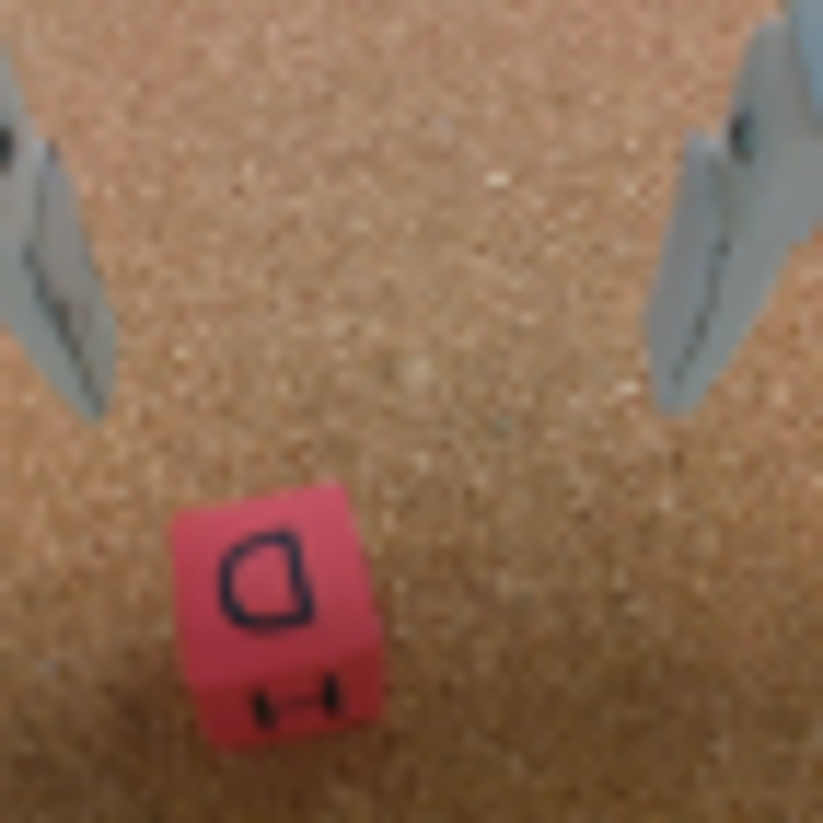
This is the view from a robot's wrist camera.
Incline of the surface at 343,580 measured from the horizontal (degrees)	5 deg
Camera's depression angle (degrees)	57 deg
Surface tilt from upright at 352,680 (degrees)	2 deg
